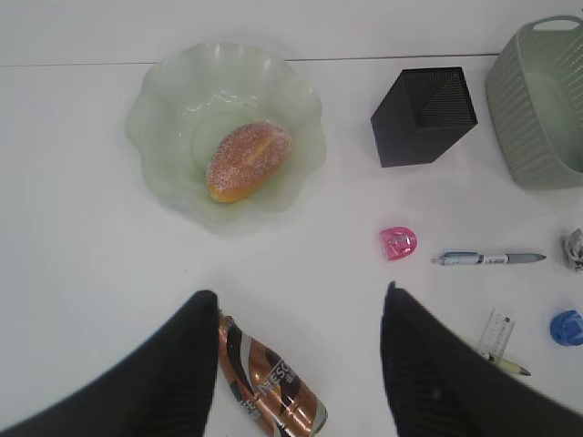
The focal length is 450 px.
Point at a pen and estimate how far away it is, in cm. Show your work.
Location: (450, 259)
Edges: (433, 259), (545, 255)
Size in the image = √((545 - 433)² + (259 - 255)²) = 112 px
Real size ≈ 14.2 cm
Distance from the camera = focal length × real size / size in the image = 450 × 14.2 / 112 = 57.1 cm
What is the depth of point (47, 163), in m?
0.504
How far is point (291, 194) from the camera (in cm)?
49.0
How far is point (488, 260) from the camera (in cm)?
54.3
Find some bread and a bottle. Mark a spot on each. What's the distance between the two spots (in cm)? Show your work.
Bread: at (250, 155), depth ≈ 47.7 cm
Bottle: at (268, 389), depth ≈ 41.5 cm
Gap across the image ≈ 22.4 cm
Depth gap = 47.7 - 41.5 = 6.2 cm
Total distance = √(gap across the image² + depth gap²) = √(22.4² + 6.2²) = 23.2 cm
